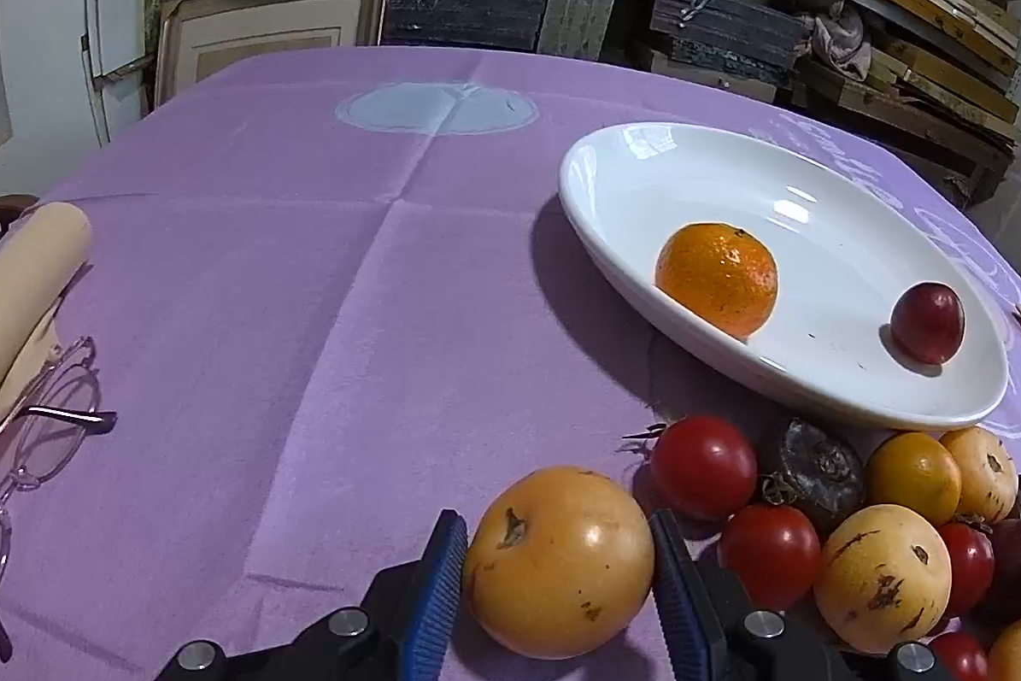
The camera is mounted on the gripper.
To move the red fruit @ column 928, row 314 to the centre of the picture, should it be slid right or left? Left.
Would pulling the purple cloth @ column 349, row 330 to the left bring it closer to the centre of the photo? No.
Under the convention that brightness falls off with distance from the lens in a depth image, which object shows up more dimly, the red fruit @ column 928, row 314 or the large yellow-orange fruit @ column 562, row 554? The red fruit.
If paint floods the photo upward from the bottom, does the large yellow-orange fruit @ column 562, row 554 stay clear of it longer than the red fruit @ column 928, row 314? No.
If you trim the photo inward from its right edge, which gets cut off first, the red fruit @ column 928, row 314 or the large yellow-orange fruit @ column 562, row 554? The red fruit.
